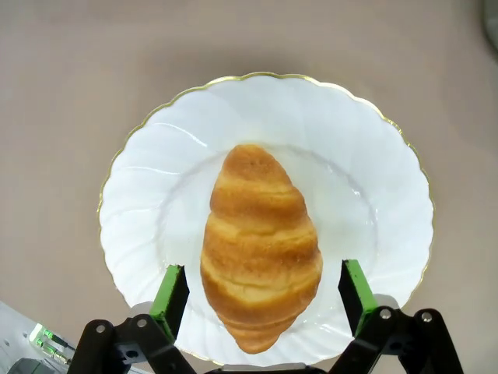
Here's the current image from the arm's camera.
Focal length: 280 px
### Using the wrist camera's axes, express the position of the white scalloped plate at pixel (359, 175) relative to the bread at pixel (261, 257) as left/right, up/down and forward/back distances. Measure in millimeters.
right by 55 millimetres, up by 40 millimetres and forward by 15 millimetres

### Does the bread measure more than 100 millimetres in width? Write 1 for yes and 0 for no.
0

